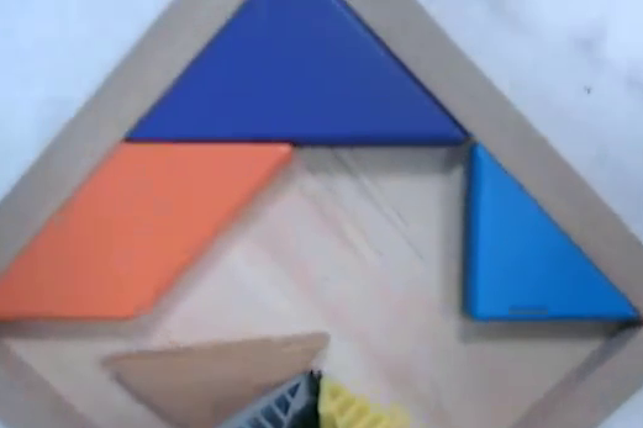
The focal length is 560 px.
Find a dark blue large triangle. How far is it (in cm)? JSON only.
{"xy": [295, 79], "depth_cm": 11.3}
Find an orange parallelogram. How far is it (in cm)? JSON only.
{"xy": [128, 228], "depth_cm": 11.9}
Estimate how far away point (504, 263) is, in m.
0.116
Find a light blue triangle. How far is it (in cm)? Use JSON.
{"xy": [523, 258], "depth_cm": 11.6}
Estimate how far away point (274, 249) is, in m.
0.125
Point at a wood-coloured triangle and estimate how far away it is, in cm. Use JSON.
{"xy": [189, 374], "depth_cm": 12.8}
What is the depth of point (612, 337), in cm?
12.4
